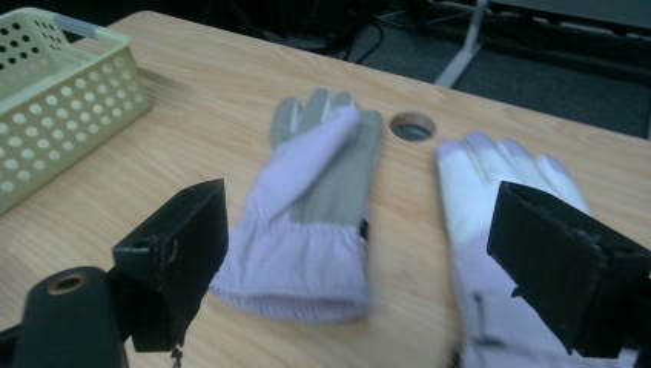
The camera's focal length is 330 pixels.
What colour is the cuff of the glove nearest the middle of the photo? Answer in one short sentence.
The cuff is light purple.
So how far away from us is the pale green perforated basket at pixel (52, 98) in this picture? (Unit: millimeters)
307
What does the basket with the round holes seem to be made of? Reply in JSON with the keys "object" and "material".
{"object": "basket", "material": "plastic"}
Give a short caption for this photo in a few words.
Two gloves on a wooden desk
